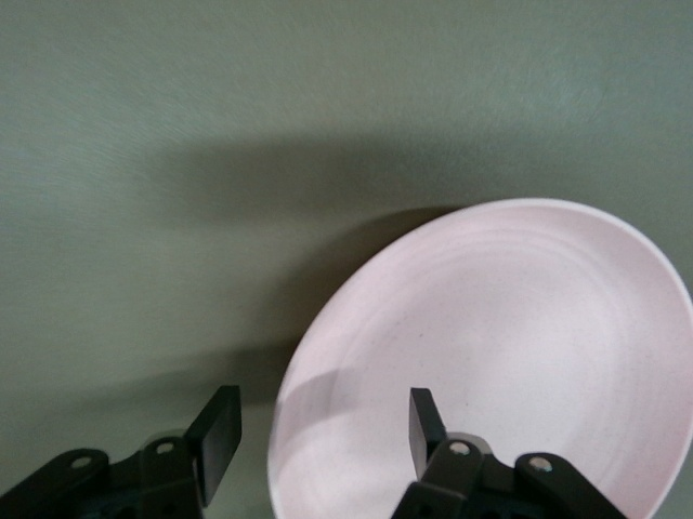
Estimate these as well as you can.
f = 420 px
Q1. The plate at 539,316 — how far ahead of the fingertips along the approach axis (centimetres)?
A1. 3.8

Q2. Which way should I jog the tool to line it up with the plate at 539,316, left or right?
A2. right

